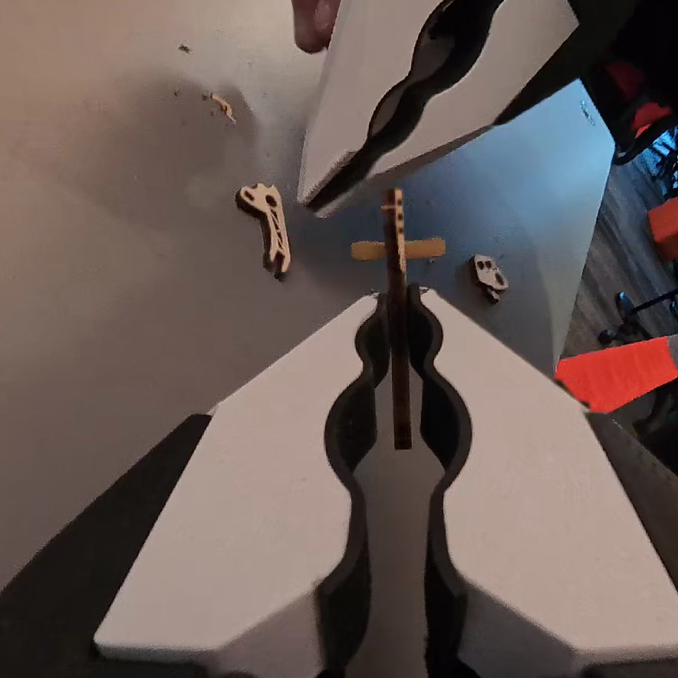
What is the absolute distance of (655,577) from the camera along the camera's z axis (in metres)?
0.066

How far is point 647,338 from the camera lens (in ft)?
9.536

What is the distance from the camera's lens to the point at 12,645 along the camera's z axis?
66mm

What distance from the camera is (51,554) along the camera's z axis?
76 millimetres

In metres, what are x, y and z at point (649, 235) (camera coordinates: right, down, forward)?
(2.310, -0.750, 4.368)

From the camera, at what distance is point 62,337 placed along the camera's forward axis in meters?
0.146

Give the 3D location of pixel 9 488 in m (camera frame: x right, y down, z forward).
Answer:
(-0.062, 0.029, 0.125)

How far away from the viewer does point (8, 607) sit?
7.0cm

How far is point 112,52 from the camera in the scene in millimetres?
196

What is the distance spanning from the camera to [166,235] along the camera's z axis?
0.180m

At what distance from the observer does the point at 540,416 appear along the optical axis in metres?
0.091

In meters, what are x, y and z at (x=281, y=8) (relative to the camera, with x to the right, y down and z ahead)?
(-0.023, -0.146, 0.285)

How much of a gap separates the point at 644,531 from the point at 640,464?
0.041ft
